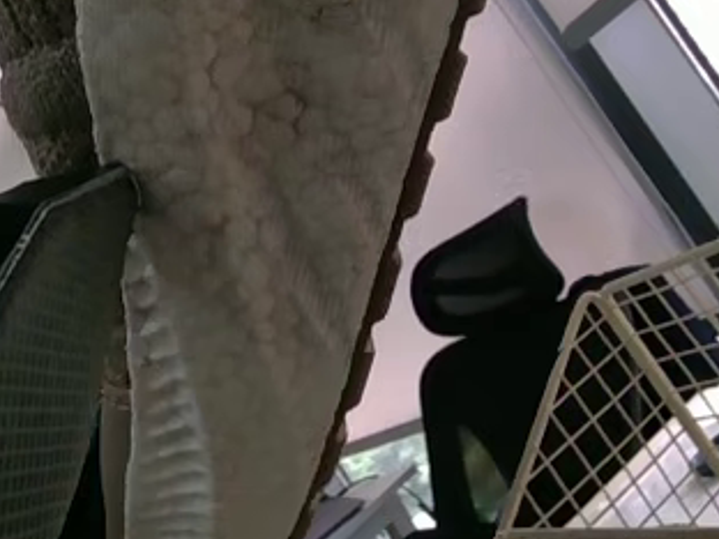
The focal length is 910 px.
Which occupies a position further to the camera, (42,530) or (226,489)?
(226,489)

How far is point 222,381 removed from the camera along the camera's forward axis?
0.122 metres

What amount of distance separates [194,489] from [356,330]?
1.28 inches

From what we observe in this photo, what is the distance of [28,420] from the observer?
7.8 cm

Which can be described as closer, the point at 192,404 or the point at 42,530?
the point at 42,530

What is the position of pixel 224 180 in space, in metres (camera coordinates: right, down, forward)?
(-0.016, -0.011, 0.105)

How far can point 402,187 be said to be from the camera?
119 mm

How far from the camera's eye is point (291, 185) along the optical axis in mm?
112

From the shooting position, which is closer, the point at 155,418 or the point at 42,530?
the point at 42,530

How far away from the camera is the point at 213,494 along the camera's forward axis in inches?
5.32

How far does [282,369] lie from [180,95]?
0.044 m

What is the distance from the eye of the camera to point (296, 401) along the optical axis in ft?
0.434

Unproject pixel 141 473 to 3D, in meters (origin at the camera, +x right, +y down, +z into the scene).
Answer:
(-0.031, 0.029, 0.134)

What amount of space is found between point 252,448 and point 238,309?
2.7 cm

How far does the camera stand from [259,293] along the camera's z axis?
4.54 inches

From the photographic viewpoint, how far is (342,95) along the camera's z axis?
107 millimetres

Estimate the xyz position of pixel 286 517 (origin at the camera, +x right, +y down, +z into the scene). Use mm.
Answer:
(-12, 39, 150)

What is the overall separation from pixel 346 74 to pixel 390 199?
0.78 inches

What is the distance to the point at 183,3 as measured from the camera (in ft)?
0.307

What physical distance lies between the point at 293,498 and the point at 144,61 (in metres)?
0.079
